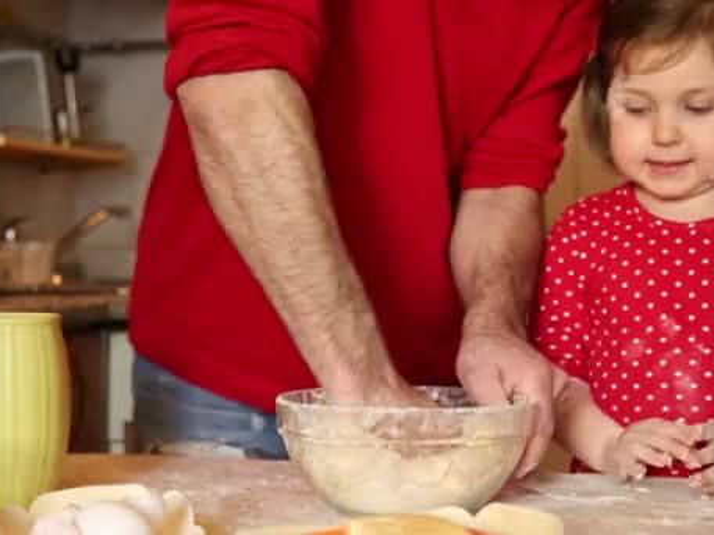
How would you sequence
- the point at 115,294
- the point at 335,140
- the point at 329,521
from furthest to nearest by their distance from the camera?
the point at 115,294 → the point at 335,140 → the point at 329,521

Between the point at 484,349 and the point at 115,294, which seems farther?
the point at 115,294

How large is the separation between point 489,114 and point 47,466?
27.5 inches

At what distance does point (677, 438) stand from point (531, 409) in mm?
220

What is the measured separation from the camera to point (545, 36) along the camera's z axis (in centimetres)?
137

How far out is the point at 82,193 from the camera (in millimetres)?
3168

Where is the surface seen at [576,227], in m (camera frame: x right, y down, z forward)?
(0.25, -0.05, 1.39)

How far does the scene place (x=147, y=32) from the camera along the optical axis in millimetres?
3085

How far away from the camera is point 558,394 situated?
44.9 inches

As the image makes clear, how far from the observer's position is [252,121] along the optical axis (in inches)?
40.6

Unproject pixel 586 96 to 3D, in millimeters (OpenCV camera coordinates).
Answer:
(267, -199, 1415)

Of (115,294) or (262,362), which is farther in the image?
(115,294)

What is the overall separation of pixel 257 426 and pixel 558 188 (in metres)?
1.16

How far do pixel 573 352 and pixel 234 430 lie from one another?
382mm

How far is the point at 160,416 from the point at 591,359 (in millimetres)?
489

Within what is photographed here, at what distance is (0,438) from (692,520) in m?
0.49

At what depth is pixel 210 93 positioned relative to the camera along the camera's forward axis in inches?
40.9

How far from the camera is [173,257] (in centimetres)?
138

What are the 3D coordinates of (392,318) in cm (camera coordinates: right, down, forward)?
(4, 6, 134)

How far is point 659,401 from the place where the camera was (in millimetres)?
1267

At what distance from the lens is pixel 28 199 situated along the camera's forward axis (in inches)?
119

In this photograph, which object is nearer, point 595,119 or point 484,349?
point 484,349

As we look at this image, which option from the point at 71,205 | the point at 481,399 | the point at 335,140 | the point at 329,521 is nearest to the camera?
the point at 329,521
